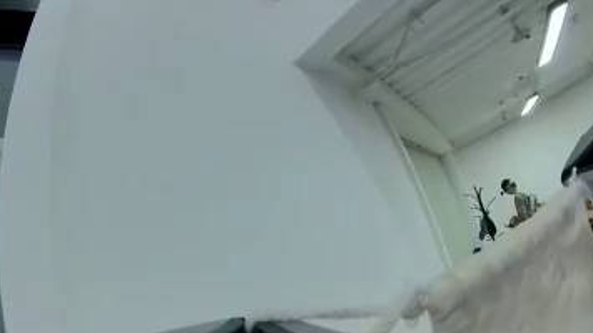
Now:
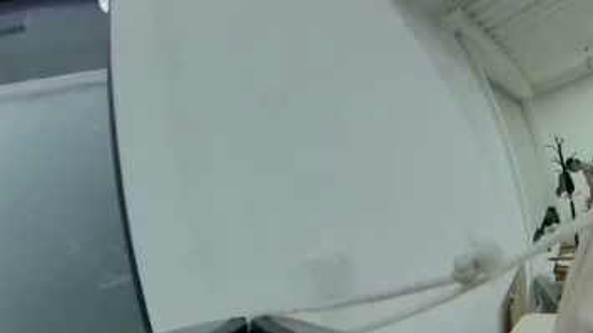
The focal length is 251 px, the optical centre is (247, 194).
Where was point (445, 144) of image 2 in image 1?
[355, 216]
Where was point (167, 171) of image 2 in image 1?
[43, 268]
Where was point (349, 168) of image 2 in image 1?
[244, 255]
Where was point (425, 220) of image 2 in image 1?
[331, 297]
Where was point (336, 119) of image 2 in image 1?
[232, 206]
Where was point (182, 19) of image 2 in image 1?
[81, 103]
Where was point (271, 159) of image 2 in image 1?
[155, 254]
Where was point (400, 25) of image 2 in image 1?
[315, 102]
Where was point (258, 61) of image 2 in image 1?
[152, 148]
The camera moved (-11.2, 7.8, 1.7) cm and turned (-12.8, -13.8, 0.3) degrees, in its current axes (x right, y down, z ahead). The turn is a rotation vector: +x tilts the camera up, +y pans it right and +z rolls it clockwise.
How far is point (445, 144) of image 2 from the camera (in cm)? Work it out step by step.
In image 1: (355, 216)
Lens distortion: too large to triangulate
Estimated depth ≈ 84.0 cm
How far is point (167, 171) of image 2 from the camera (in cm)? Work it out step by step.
In image 1: (43, 268)
Lens distortion: too large to triangulate
Estimated depth ≈ 42.3 cm
